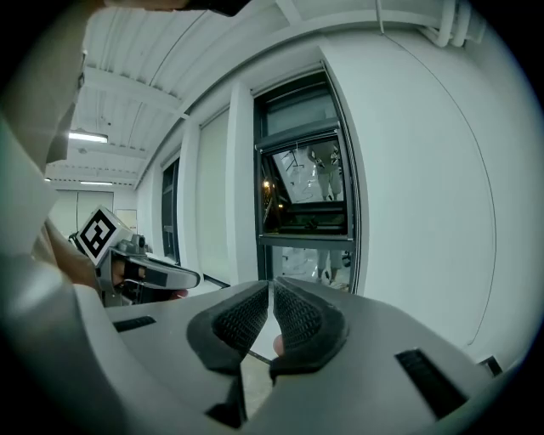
Between the point at (164, 188) and the point at (376, 244), the greater distance from the camera belongs to the point at (164, 188).
The point at (339, 222) has a depth from the camera of 115 cm.
The real-world distance between the point at (212, 261) and the point at (339, 222) is approximately 140 cm.
In this image, the depth of the point at (223, 251) is roughly 124 cm.
The point at (179, 249) sits 143 cm from the camera.
From where the picture was taken, the point at (212, 261) is about 134 cm away.
The point at (376, 244) and the point at (190, 255) sit about 174 cm from each other.
